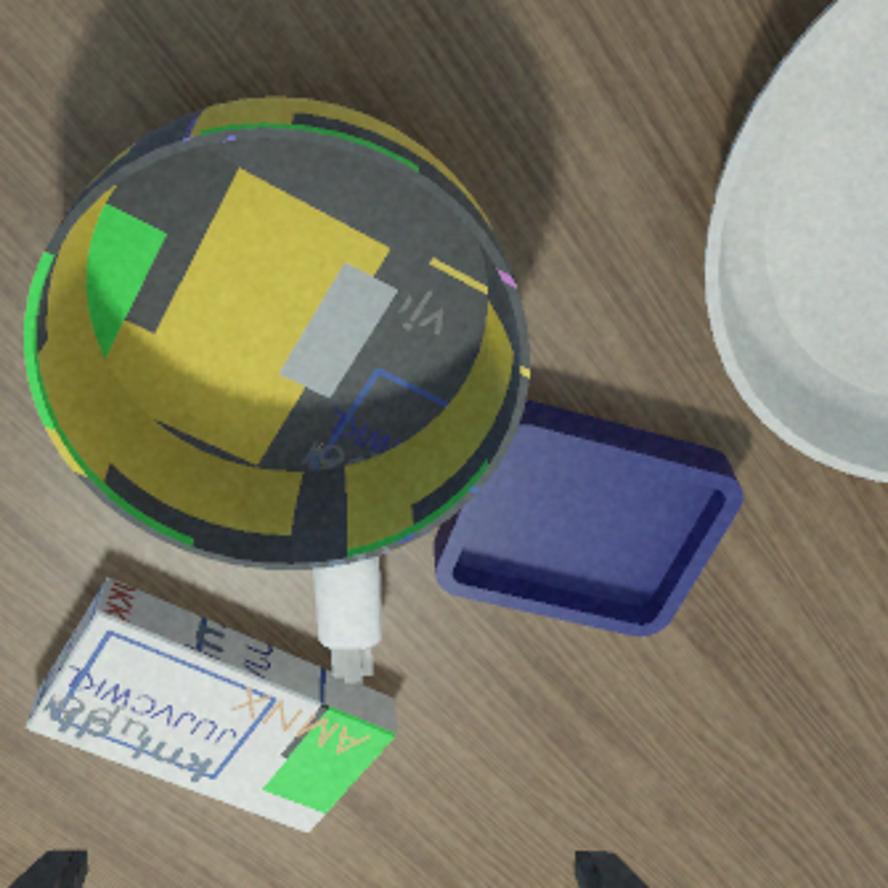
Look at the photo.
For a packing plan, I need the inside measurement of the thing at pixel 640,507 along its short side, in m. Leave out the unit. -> 0.049
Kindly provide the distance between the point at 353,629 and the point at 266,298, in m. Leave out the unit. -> 0.098
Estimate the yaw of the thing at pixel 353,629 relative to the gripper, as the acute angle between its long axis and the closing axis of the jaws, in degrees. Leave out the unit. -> 86
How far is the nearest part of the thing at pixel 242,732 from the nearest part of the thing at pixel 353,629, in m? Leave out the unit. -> 0.007
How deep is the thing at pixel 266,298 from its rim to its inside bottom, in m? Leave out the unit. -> 0.033
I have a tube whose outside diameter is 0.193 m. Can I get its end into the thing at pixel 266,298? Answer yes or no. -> no
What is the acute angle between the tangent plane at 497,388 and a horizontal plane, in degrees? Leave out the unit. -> 84
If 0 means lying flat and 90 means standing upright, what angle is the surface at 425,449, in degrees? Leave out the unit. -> 76
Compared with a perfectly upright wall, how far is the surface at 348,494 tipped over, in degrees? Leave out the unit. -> 11
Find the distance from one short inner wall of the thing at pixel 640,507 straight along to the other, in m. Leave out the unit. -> 0.060
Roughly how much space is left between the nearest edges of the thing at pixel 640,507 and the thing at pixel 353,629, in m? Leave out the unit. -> 0.015
